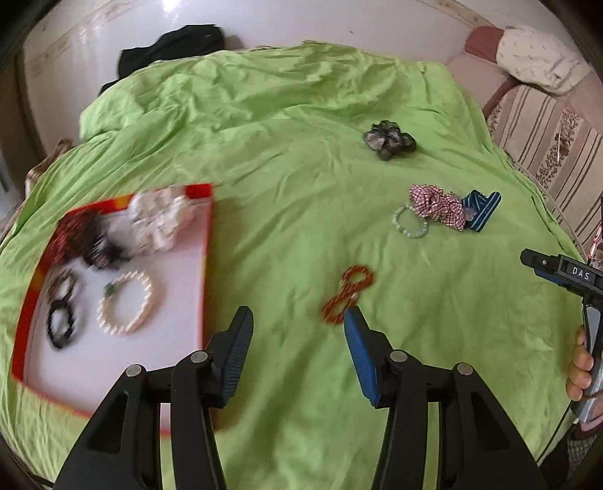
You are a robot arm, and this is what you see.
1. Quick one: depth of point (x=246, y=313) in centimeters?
10.2 cm
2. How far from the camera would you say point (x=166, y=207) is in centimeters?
21.8 cm
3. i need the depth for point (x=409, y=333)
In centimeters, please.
18.3 cm
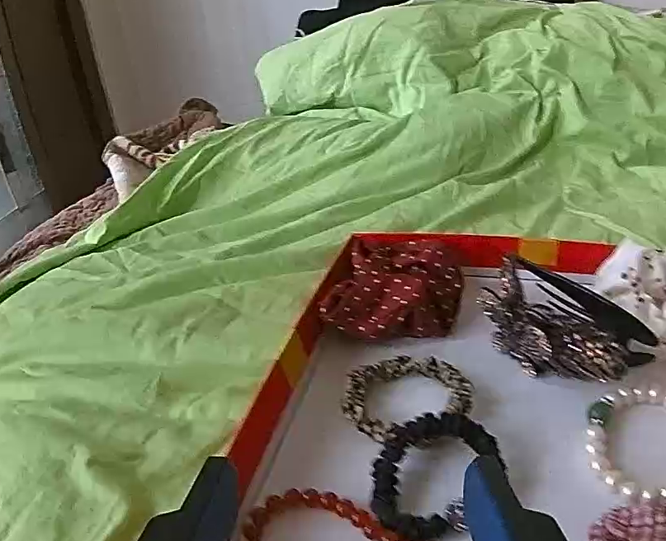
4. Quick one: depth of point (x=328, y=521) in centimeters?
18.4 cm
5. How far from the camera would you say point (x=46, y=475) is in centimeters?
21.2 cm
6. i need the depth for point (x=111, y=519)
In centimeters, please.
19.0 cm
